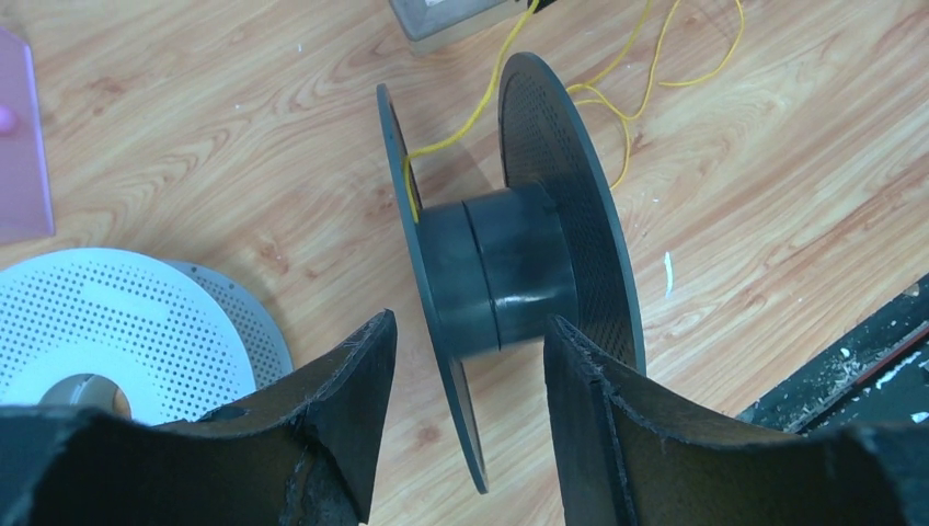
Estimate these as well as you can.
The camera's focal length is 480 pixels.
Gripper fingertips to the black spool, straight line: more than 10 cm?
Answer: nope
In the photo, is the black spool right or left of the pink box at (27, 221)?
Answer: right
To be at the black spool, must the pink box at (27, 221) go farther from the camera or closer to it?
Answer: closer
